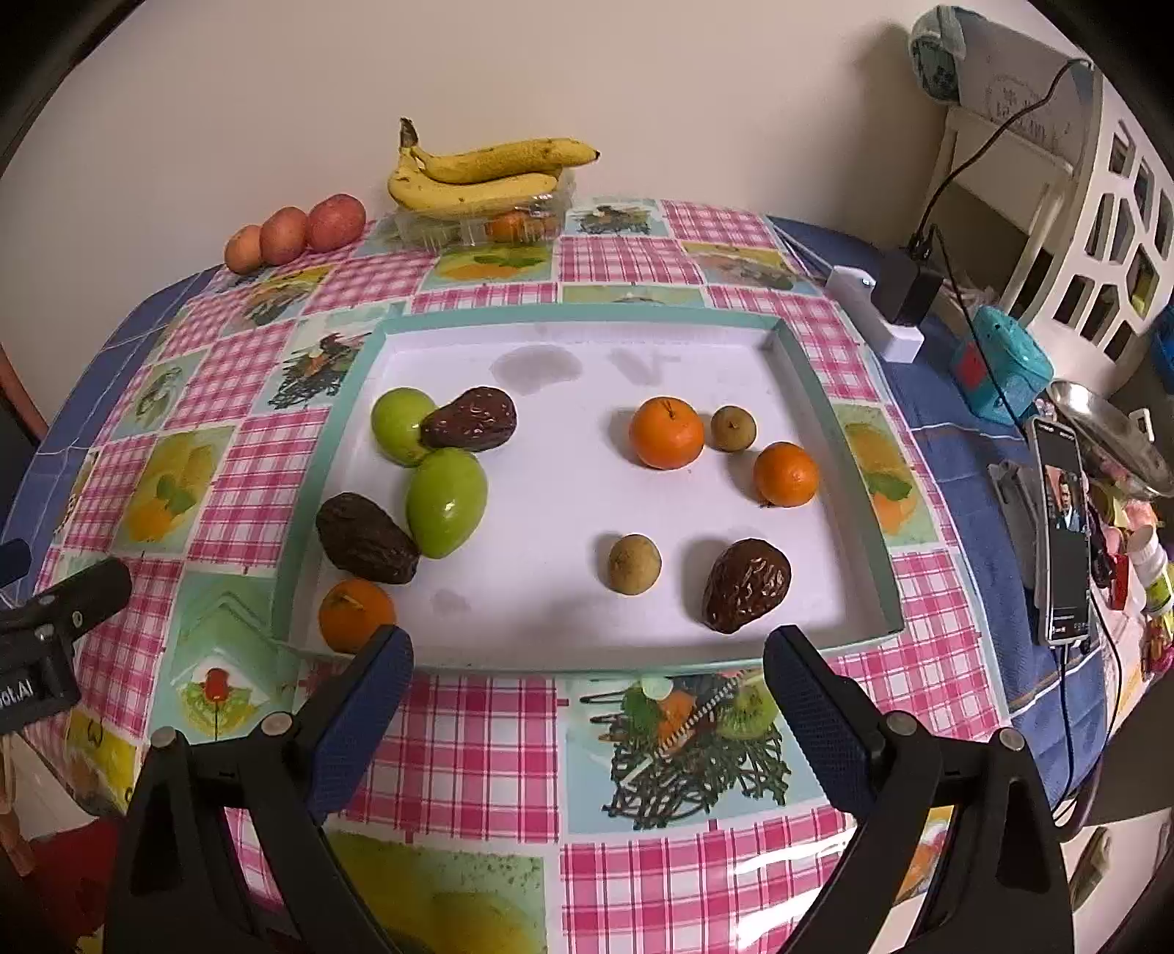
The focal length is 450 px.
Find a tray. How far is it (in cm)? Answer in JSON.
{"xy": [523, 597], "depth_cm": 20.4}
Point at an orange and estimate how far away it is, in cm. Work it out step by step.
Pixel: (666, 432)
Opposite edges: (629, 432), (704, 432)
Size in pixels = 704 - 629 = 75 px
Real size ≈ 3.8 cm
Distance from the camera = focal length · real size / size in pixels = 450 · 3.8 / 75 = 22.8 cm
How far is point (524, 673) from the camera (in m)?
0.163
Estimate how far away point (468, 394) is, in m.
0.227
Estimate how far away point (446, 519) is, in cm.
19.4
